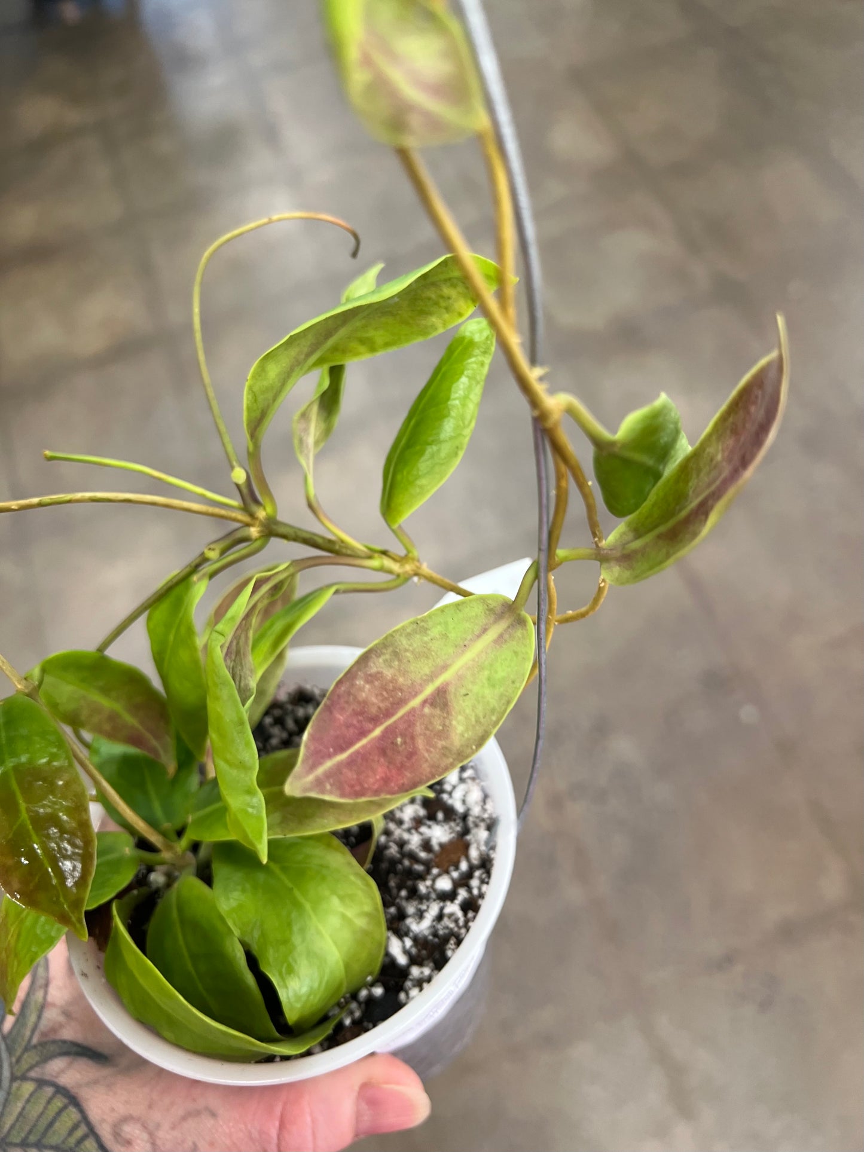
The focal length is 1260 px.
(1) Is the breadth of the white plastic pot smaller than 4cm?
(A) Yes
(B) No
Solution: B
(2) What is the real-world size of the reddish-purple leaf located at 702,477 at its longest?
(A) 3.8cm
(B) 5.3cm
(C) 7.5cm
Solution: B
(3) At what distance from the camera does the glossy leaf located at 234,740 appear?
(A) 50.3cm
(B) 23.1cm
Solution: B
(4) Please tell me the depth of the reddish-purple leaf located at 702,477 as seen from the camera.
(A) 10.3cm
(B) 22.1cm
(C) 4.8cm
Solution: B
